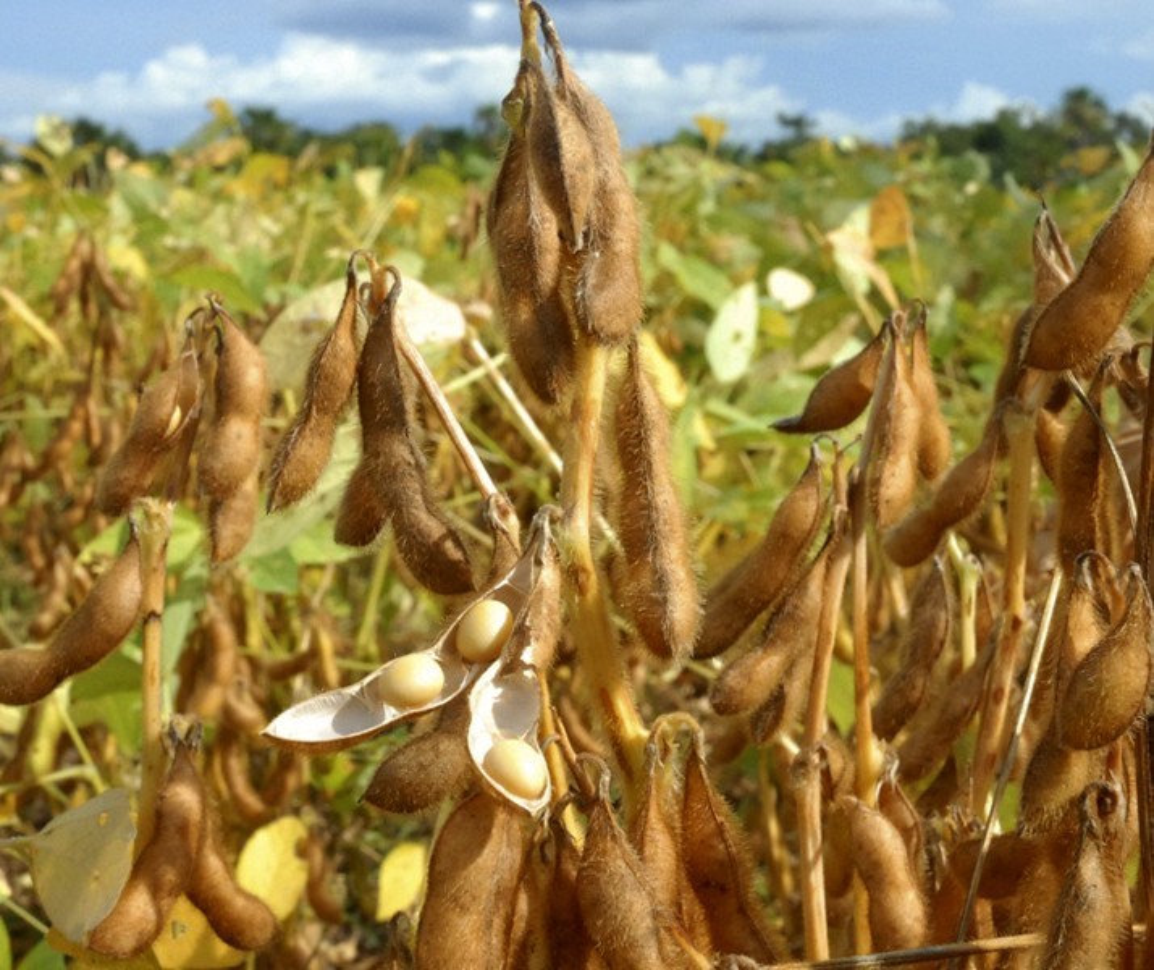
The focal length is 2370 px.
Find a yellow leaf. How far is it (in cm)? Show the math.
Pixel: (84, 862)
Endpoints: (58, 930), (112, 789)
Size in the image = sqrt((112 - 58)^2 + (930 - 789)^2) = 151 px
Physical size: about 2.3 cm
Distance from the camera = focal length * physical size / size in the image = 2370 * 2.3 / 151 = 36.1 cm
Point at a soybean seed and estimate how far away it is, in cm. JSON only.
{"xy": [408, 681], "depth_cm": 30.3}
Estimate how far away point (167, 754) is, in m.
0.37
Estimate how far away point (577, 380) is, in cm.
32.0
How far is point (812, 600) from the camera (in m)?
0.35
